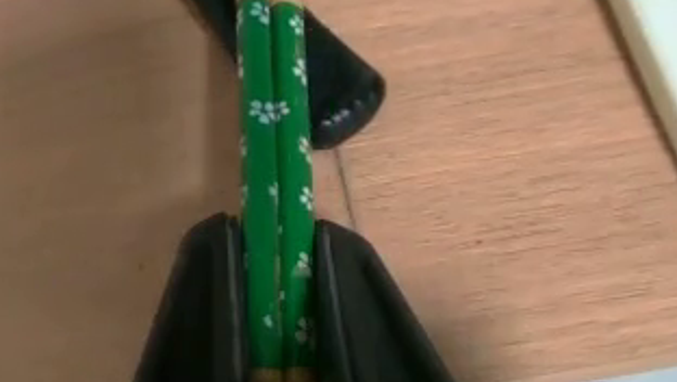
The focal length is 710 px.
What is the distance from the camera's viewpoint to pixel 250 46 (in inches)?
6.64

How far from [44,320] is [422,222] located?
0.294 ft

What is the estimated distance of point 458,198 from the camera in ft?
0.571

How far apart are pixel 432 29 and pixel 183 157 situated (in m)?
0.074

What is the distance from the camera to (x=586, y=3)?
202 mm

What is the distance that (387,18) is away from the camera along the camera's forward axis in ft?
0.646

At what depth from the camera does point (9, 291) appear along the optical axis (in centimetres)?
15.4

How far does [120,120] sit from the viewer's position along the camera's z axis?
0.579ft

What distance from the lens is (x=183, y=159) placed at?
17.3 centimetres

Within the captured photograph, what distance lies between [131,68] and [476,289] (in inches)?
4.01

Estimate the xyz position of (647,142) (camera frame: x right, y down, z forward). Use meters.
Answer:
(0.072, -0.011, 0.185)

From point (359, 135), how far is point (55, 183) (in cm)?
7.5

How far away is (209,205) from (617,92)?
0.104 metres

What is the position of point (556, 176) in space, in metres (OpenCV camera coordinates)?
(0.050, -0.003, 0.179)

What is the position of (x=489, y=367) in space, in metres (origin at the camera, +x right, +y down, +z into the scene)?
(0.032, 0.038, 0.155)

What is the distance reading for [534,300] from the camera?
164 millimetres

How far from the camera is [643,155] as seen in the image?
183 millimetres
